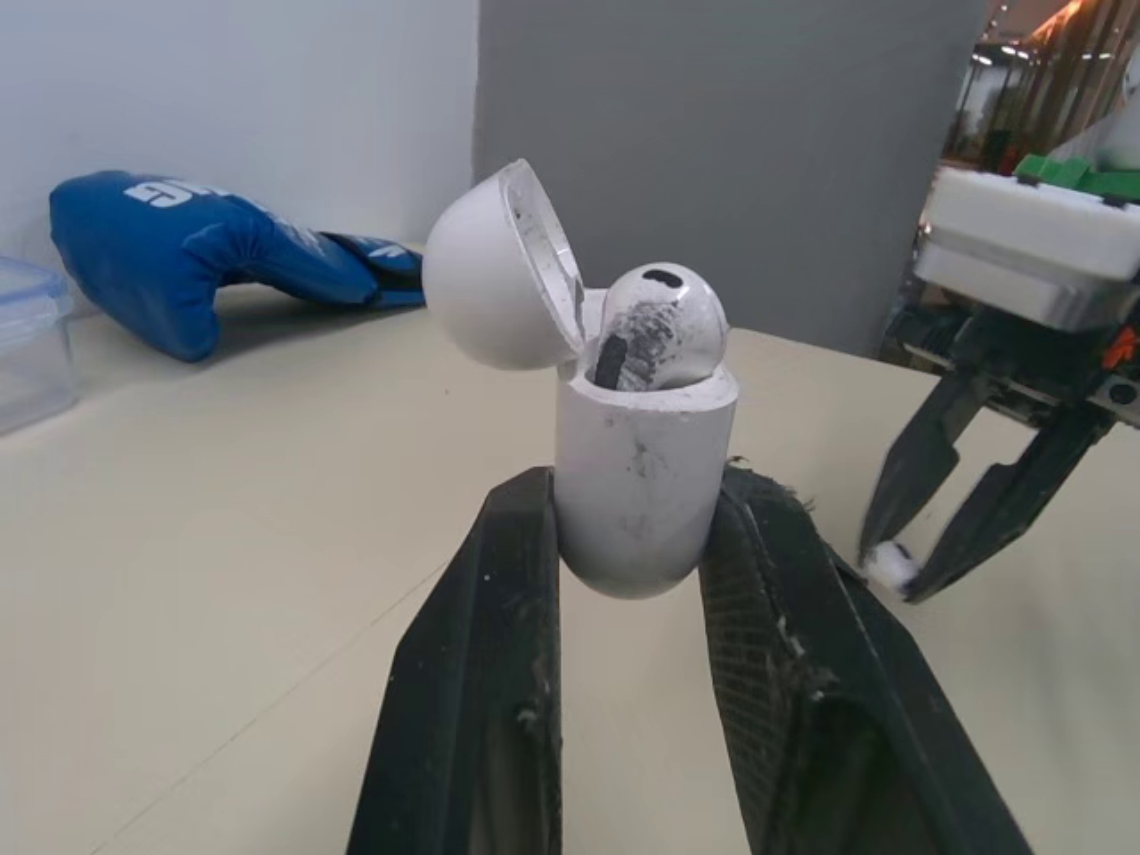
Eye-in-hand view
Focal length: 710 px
Q: Could a parallel gripper set to 34 mm close around the lid at <501, 268>?
A: yes
Q: Set the gripper width for the earbud at <663, 339>: how wide is it (millimetres)?
A: 13
